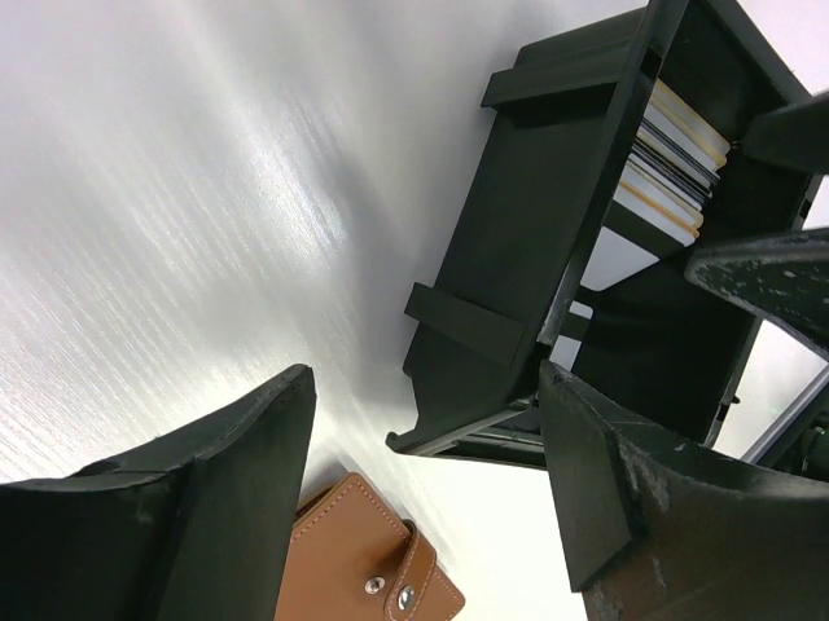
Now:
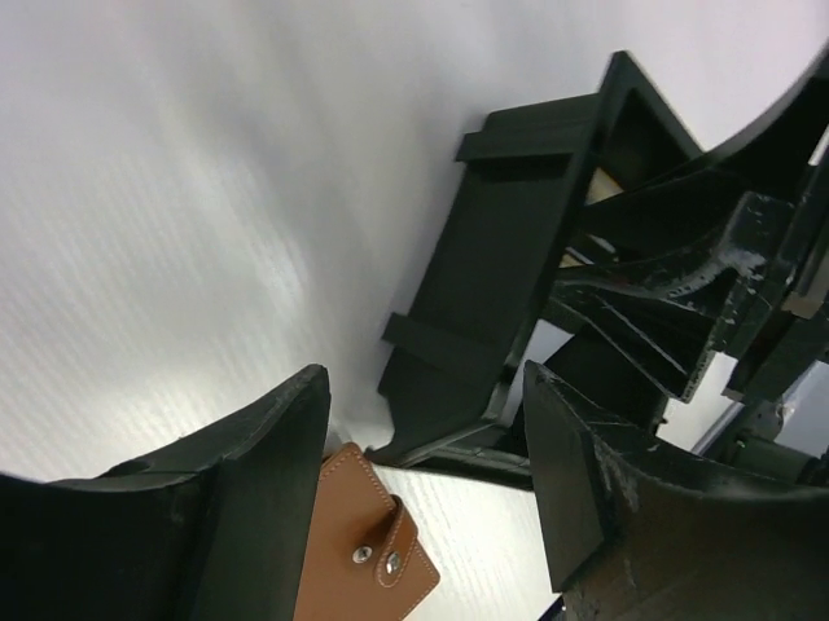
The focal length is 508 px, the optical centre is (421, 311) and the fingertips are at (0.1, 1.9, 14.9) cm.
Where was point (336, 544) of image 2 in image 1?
[344, 576]
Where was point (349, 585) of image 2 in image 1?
[360, 614]
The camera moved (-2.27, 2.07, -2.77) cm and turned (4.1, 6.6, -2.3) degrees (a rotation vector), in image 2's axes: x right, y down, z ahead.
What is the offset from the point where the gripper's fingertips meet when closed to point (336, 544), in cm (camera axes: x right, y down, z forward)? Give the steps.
Match in image 1: (344, 576)
Lens distortion: small
Without the rotation = (344, 576) rotated by (-4.1, -6.6, 2.3) degrees = (266, 627)
Disparity in y = 627 − 544 = 83 px
Pixels from centre = 627 − 311 = 316 px
Depth = (focal length × move down − pixels from centre × move ahead) / disparity = (508 × 2.07 − 316 × (-2.77)) / 83 = (1051.56 − (-875.32)) / 83 = 1926.88 / 83 = 23.2 cm
Right of the camera = (x − centre x) × depth / focal length = (336 − 421) × 23.2 / 508 = -3.9 cm
Down from the camera = (y − centre y) × depth / focal length = (544 − 311) × 23.2 / 508 = 10.6 cm
Offset = (right, down, depth) − fingertips = (-3.9, 10.6, 23.2) − (0.1, 1.9, 14.9) = (-4.0, 8.7, 8.3) cm
Between the fingers? no
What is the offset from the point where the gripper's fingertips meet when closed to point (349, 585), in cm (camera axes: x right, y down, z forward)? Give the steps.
Match in image 1: (360, 614)
Lens distortion: small
Without the rotation = (360, 614) rotated by (-4.1, -6.6, 2.3) degrees = (281, 669)
Disparity in y = 669 − 585 = 84 px
Pixels from centre = 669 − 311 = 358 px
Depth = (focal length × move down − pixels from centre × move ahead) / disparity = (508 × 2.07 − 358 × (-2.77)) / 84 = (1051.56 − (-991.66)) / 84 = 2043.22 / 84 = 24.3 cm
Right of the camera ≈ -3.5 cm
Down from the camera ≈ 13.3 cm
Offset = (right, down, depth) − fingertips = (-3.5, 13.3, 24.3) − (0.1, 1.9, 14.9) = (-3.6, 11.4, 9.4) cm
Between the fingers? no
